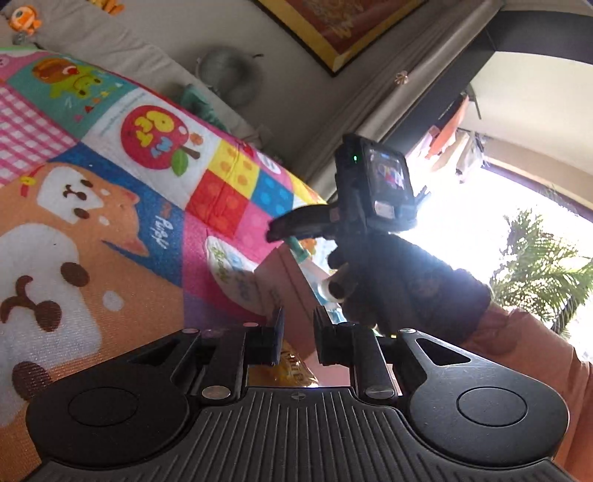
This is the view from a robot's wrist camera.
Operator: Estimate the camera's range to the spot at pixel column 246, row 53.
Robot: 42.4 in
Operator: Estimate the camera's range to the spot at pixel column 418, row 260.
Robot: 9.0 in
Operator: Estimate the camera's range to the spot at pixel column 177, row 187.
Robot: 15.4 in
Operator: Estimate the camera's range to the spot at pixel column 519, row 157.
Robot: 75.3 in
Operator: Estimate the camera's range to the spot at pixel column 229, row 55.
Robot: 40.1 in
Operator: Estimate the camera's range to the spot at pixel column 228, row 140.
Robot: 20.1 in
